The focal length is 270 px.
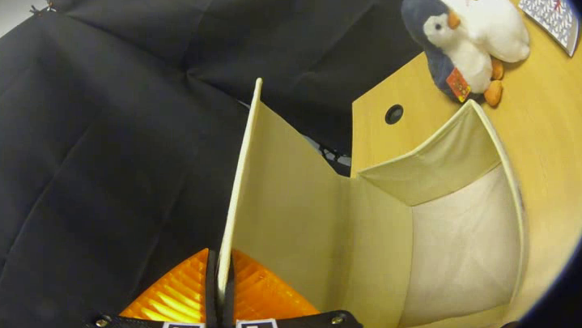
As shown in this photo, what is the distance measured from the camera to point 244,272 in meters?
0.11

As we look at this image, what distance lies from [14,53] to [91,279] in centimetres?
94.7

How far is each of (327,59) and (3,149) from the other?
3.375ft

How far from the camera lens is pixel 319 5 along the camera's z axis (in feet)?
1.98

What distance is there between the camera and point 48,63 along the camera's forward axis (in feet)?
1.82

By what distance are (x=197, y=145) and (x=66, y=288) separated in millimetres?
631

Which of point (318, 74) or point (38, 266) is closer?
point (38, 266)

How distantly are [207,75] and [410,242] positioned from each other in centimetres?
86.2

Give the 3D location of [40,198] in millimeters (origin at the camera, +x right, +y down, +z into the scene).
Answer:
(-635, 126, 460)

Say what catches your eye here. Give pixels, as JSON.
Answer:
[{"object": "wooden worktop", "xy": [552, 112]}, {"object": "raised cream fabric lid", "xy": [240, 184]}, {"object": "open cream fabric storage box", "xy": [454, 240]}]

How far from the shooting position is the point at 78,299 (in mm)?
433

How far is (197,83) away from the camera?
0.85 metres

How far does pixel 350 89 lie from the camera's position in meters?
0.83

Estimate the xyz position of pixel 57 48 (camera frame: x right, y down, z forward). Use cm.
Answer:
(-80.3, -48.1, 58.6)

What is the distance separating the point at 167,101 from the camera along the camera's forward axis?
2.515 feet

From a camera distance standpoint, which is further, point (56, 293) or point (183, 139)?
point (183, 139)

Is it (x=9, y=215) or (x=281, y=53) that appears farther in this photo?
(x=281, y=53)

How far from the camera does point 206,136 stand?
31.62 inches
